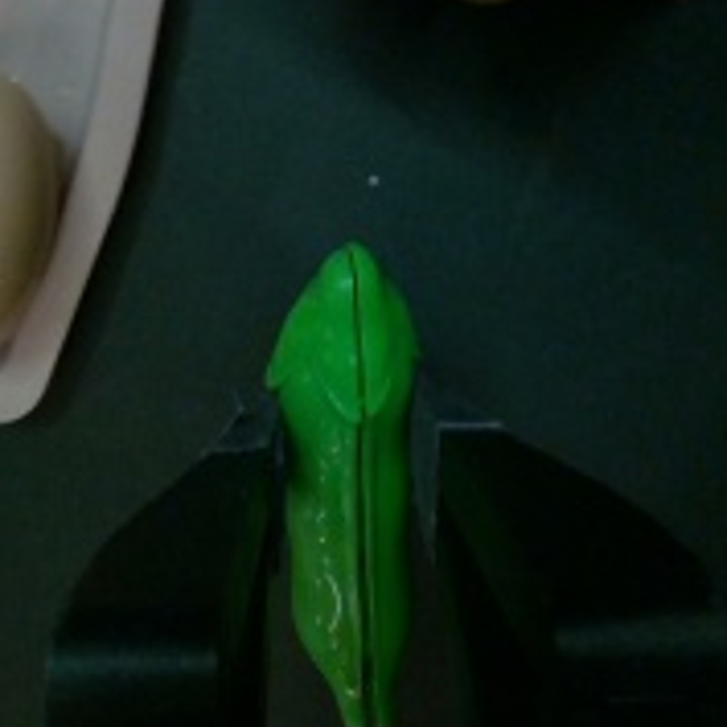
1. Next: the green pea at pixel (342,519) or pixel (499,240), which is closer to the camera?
the green pea at pixel (342,519)
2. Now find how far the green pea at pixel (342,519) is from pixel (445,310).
about 73 millimetres
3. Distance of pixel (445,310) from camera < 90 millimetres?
nope
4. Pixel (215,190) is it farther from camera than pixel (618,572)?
yep
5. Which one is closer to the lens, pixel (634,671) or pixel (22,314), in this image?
pixel (634,671)
